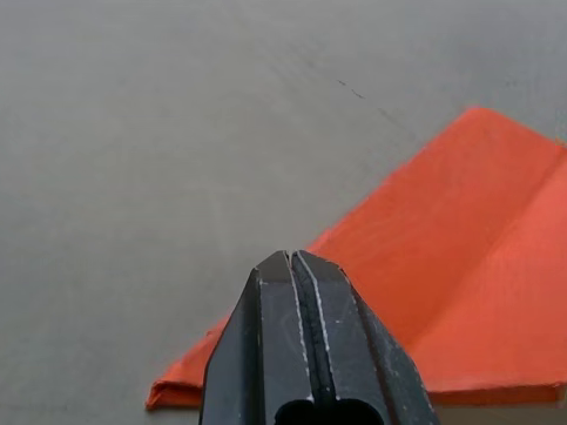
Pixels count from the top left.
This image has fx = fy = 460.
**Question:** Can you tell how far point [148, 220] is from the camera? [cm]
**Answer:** About 10.5 cm.

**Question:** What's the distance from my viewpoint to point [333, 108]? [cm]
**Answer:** About 14.5 cm.

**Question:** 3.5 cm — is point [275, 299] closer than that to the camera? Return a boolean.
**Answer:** False

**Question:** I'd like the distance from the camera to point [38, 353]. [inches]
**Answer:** About 3.2 in.

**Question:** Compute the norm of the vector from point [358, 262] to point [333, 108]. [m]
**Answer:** About 0.053 m.

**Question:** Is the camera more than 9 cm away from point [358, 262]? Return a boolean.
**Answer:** True

